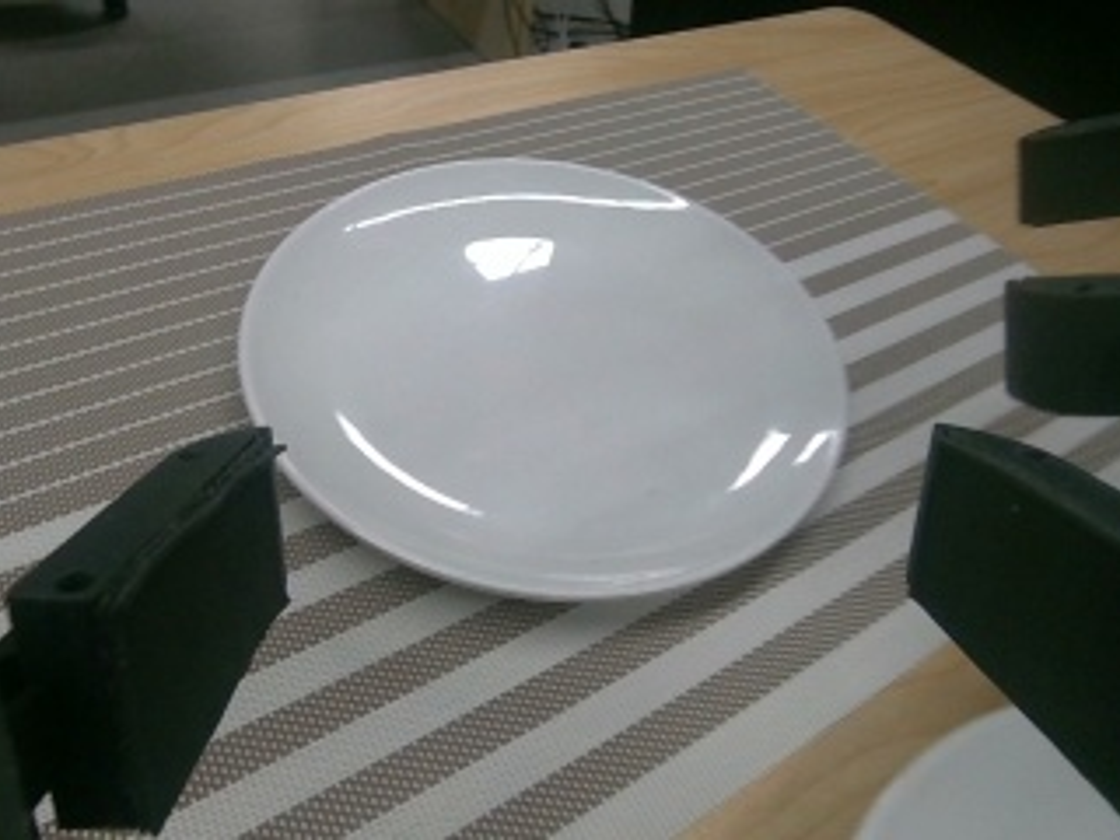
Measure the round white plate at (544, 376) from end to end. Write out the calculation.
Physical size: about 19.4 cm
Endpoints: (243, 379), (841, 379)
Size in pixels = 841 - 243 = 598 px
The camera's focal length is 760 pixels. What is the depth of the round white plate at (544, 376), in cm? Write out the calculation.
Distance = focal length * physical size / size in pixels = 760 * 19.4 / 598 = 24.7 cm
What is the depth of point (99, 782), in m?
0.067
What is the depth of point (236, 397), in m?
0.246
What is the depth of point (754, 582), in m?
0.222
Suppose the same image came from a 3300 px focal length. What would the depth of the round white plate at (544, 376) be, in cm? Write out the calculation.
Distance = focal length * physical size / size in pixels = 3300 * 19.4 / 598 = 107.1 cm
